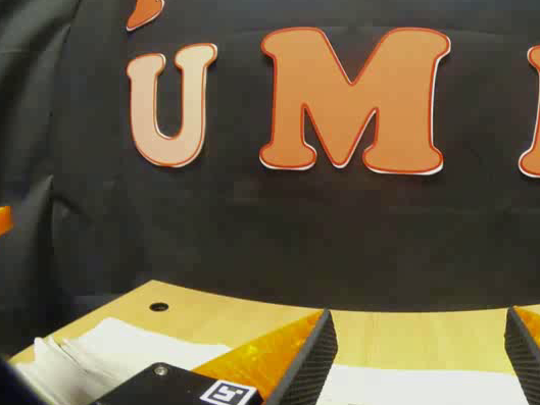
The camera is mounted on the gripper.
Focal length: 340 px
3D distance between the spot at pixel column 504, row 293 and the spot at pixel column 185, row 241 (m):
0.79
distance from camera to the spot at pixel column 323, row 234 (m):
0.68
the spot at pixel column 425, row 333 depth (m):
0.58
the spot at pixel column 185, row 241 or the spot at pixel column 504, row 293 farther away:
spot at pixel column 185, row 241
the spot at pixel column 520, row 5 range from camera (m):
0.40
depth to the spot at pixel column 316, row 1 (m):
0.56
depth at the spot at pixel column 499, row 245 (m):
0.55
